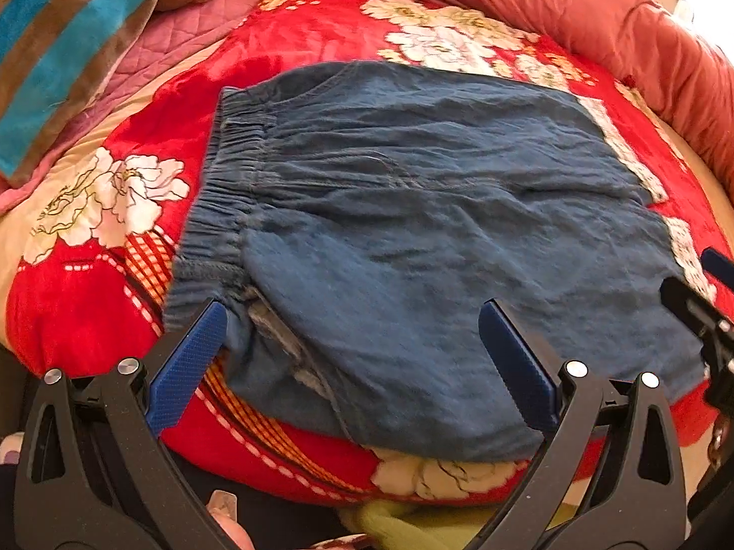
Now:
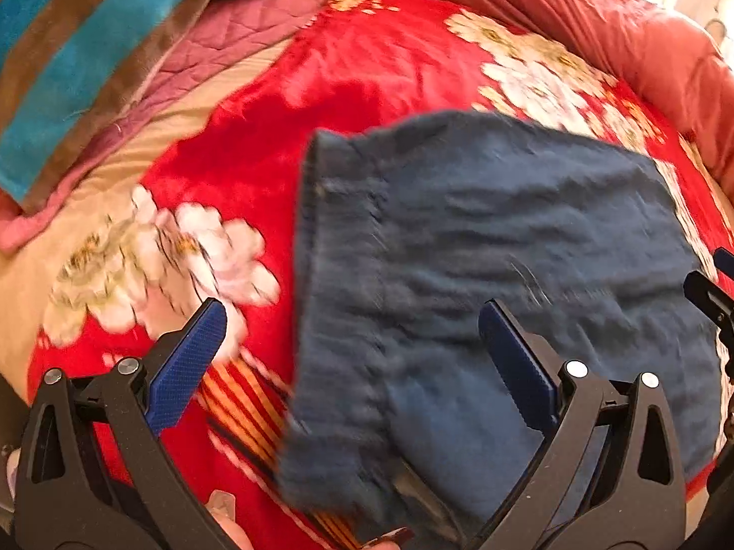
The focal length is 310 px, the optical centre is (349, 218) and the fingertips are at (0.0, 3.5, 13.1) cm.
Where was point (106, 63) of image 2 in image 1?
[76, 66]
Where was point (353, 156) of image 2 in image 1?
[246, 99]
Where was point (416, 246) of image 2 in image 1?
[289, 150]
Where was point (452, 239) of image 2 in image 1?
[321, 142]
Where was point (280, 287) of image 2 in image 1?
[190, 188]
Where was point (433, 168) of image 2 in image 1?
[314, 103]
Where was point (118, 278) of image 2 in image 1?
[82, 210]
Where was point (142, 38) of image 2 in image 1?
[102, 45]
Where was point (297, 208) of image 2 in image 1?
[208, 141]
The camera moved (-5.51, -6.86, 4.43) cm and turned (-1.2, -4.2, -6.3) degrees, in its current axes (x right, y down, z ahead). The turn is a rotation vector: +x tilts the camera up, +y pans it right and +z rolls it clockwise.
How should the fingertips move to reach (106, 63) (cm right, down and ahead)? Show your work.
Match in image 1: (76, 66)
Lens distortion: too large to triangulate
Estimated depth ≈ 16.7 cm
Right of the camera ≈ -19.6 cm
Down from the camera ≈ -12.5 cm
From the fingertips = (right, down, depth) - fingertips = (-19.6, -12.5, 16.7) - (0.0, 3.5, 13.1) = (-19.6, -16.0, 3.6) cm
Is that point where the fingertips would close? no
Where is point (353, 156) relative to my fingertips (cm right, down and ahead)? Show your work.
Match in image 1: (246, 99)
Lens distortion: too large to triangulate
Estimated depth ≈ 18.5 cm
Right of the camera = (x - centre x) × depth / focal length = (353 - 349) × 18.5 / 310 = 0.2 cm
Down from the camera = (y - centre y) × depth / focal length = (156 - 218) × 18.5 / 310 = -3.7 cm
From the fingertips = (right, down, depth) - fingertips = (0.2, -3.7, 18.5) - (0.0, 3.5, 13.1) = (0.2, -7.2, 5.4) cm
Is that point where the fingertips would close? no
